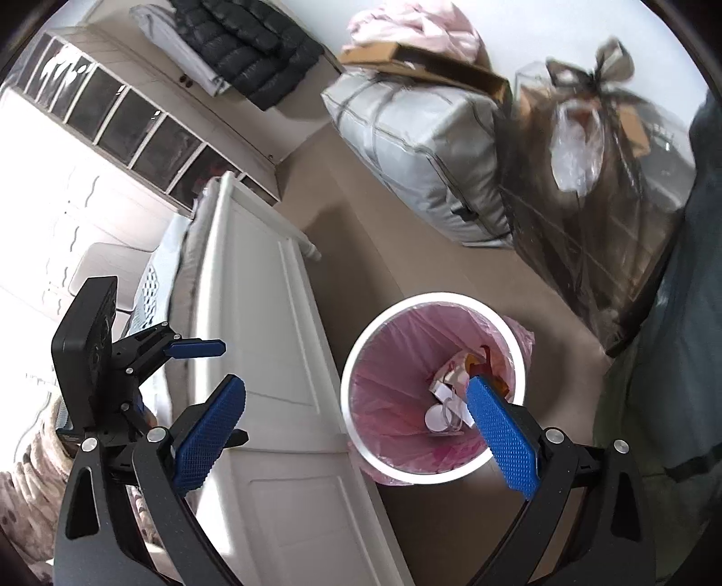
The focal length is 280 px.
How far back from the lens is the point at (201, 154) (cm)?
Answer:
114.4
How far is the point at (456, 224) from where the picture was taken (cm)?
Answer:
55.6
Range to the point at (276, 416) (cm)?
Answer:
40.4
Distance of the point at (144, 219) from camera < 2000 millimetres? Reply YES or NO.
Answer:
YES.
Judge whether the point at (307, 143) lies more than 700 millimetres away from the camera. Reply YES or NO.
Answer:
YES.
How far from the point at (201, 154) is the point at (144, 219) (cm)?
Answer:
48.8
